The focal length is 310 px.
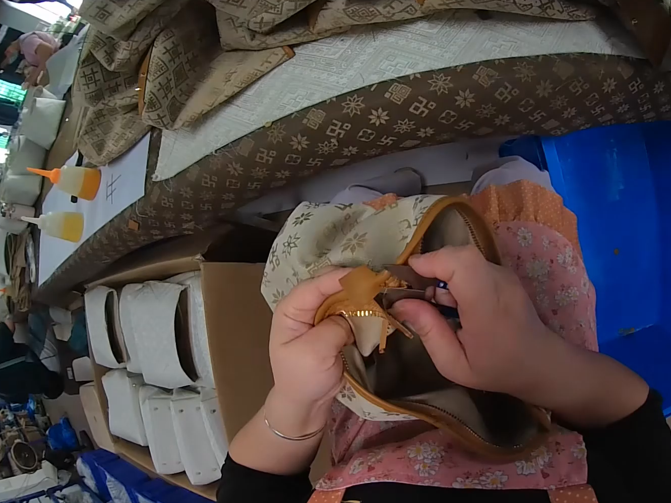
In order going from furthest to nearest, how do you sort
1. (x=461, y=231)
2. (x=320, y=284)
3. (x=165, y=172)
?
(x=165, y=172) → (x=461, y=231) → (x=320, y=284)

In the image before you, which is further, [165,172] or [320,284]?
[165,172]

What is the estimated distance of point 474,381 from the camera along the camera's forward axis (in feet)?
0.528

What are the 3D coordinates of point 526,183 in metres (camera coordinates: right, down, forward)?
(0.252, -0.096, 0.350)

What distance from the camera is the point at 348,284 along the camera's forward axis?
167 millimetres

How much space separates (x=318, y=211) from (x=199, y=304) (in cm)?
47.1

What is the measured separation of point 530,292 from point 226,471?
43.2 centimetres

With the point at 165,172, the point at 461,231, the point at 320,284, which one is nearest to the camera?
the point at 320,284

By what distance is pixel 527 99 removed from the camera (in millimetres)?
258

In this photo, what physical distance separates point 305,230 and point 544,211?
0.310 m

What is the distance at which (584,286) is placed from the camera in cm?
31.8

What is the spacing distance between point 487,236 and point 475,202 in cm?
23.2

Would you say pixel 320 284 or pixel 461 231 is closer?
pixel 320 284

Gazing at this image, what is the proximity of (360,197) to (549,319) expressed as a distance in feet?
1.107

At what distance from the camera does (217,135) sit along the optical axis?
36.6 cm

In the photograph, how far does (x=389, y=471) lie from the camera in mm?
190

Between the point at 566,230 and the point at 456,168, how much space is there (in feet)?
1.647

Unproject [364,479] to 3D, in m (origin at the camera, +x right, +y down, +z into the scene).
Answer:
(0.018, 0.175, 0.191)

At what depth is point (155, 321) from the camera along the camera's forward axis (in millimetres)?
637

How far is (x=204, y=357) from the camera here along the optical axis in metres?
0.617

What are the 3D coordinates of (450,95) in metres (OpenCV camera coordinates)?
(0.113, -0.161, 0.272)

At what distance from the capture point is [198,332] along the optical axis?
0.632 metres
